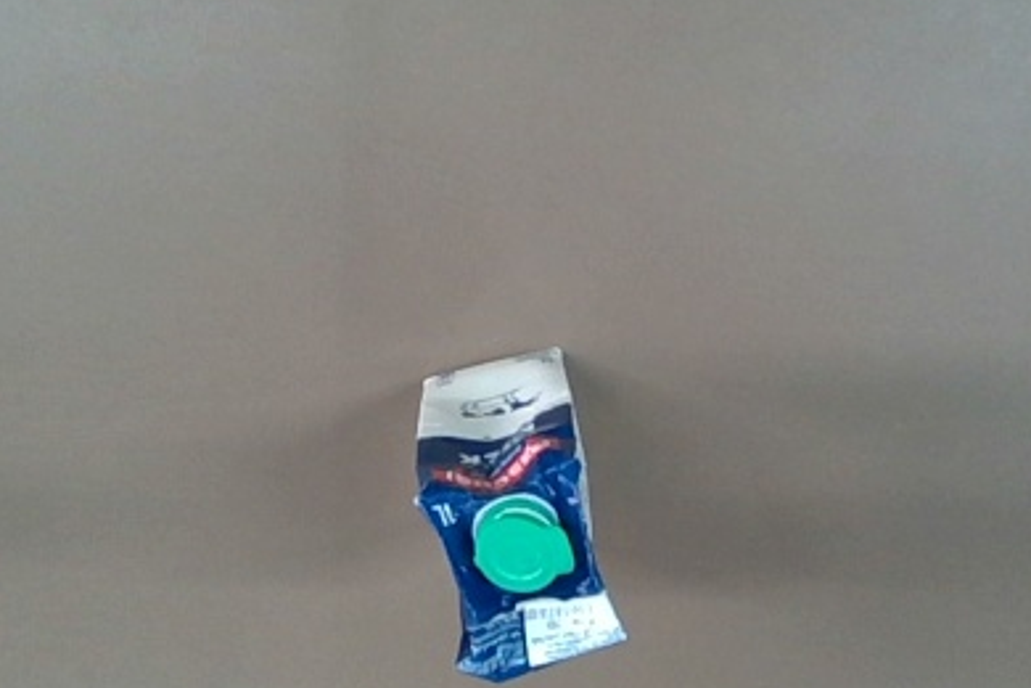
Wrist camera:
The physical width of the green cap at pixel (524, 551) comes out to 32 mm.
